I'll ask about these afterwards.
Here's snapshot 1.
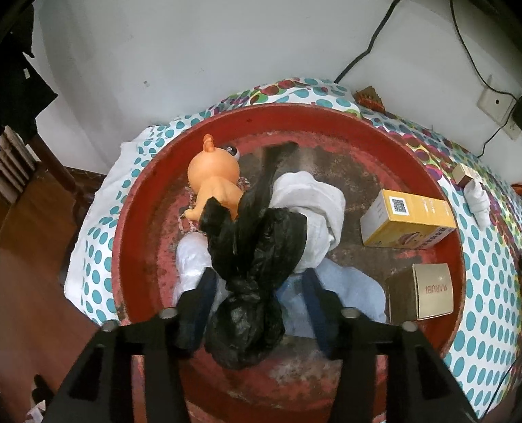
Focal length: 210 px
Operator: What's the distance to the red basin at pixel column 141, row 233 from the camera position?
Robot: 6.4 in
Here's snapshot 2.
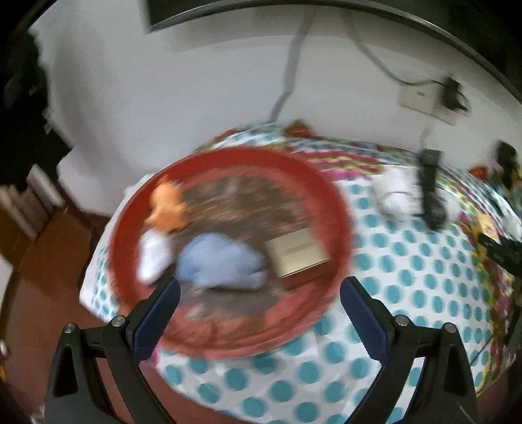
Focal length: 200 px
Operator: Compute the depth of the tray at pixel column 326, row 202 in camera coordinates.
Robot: 10.7 in
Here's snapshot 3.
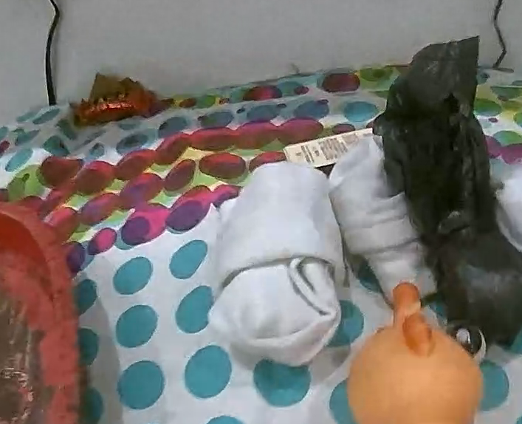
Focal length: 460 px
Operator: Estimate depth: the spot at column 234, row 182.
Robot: 10.8 in
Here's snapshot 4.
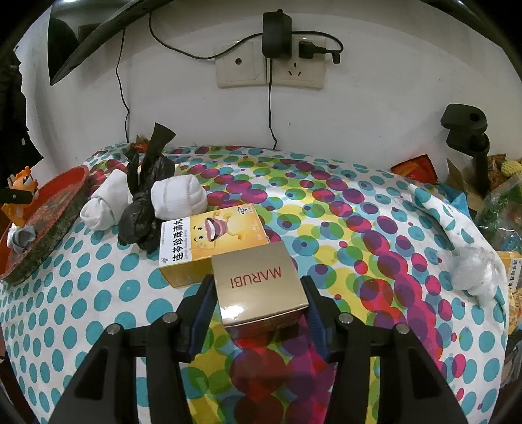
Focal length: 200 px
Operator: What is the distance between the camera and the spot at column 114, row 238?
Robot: 7.7 in
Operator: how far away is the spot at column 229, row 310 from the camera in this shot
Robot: 3.6 in
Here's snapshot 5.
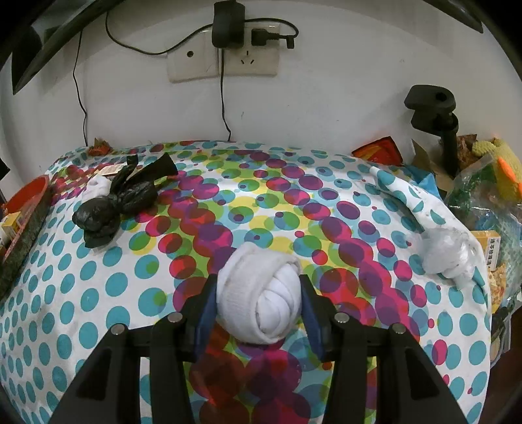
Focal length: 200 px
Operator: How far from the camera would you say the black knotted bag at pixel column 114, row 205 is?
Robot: 6.5 in
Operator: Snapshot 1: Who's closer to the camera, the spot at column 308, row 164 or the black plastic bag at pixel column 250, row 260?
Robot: the black plastic bag at pixel column 250, row 260
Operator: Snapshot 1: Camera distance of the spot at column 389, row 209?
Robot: 5.5 in
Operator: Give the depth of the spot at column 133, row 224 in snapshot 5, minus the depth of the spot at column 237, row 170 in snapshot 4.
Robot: -3.9 in
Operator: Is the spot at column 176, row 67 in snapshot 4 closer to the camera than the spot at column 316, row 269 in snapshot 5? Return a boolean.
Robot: false
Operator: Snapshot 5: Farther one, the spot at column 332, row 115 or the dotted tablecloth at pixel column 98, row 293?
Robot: the spot at column 332, row 115
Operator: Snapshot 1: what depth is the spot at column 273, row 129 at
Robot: 9.9 in
